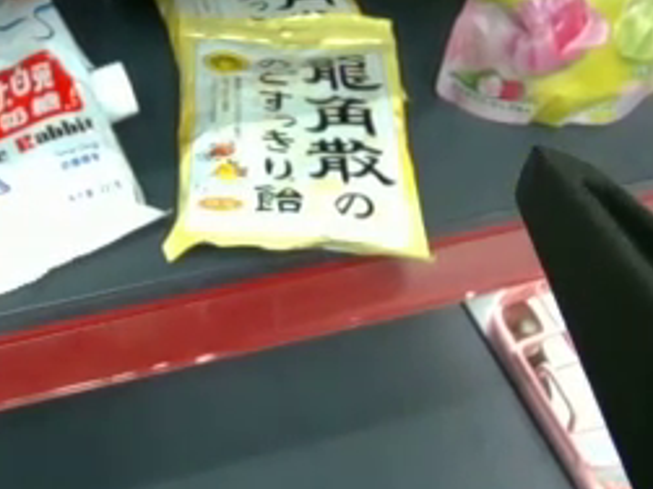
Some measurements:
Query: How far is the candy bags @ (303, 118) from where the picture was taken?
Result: roughly 481 mm
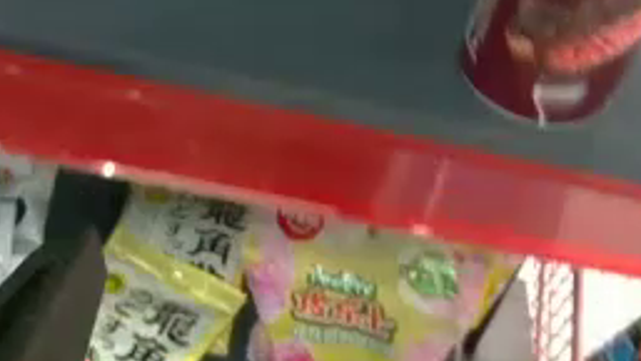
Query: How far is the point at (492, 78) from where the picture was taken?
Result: roughly 321 mm
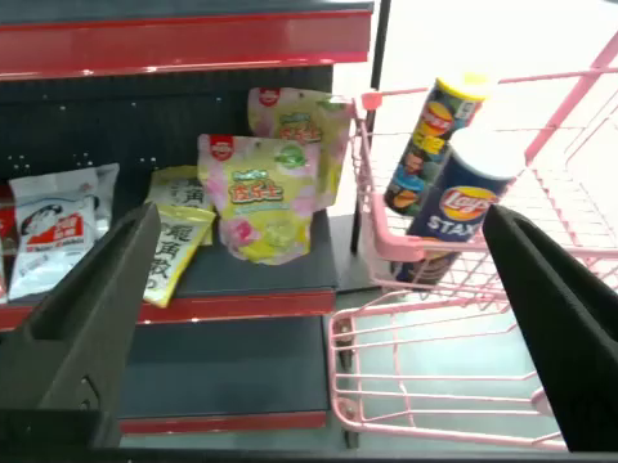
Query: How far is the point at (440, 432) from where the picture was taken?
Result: roughly 911 mm
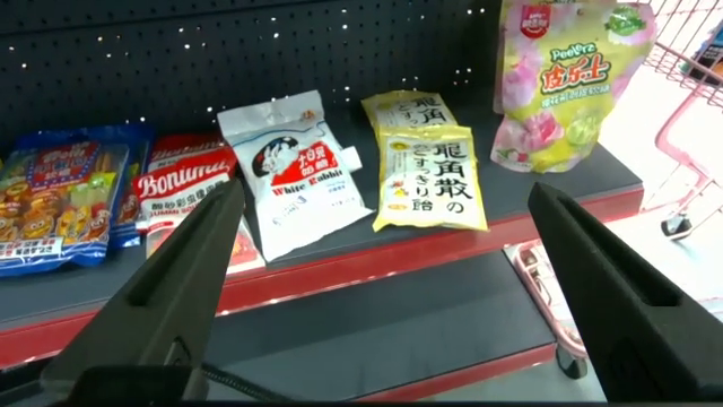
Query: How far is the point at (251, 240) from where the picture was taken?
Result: roughly 416 mm
